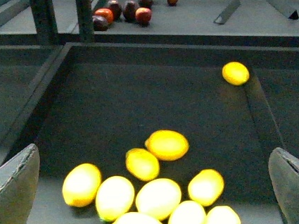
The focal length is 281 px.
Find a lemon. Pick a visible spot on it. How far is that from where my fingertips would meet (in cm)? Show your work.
Where the fingertips would meet: pixel (153, 156), depth ≈ 10.0 cm
Lemon: pixel (235, 72), depth ≈ 83.5 cm
Ahead = object depth - fingertip depth = 83.5 - 10.0 = 73.5 cm
Right of the fingertips ≈ 30.5 cm
Down from the fingertips ≈ -8.6 cm
Straight-line distance = sqrt(ahead^2 + right^2 + down^2) = sqrt(73.5^2 + 30.5^2 + (-8.6)^2) = 80.0 cm
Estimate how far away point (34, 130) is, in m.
0.683
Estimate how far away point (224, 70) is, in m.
0.868
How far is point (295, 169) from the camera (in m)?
0.086
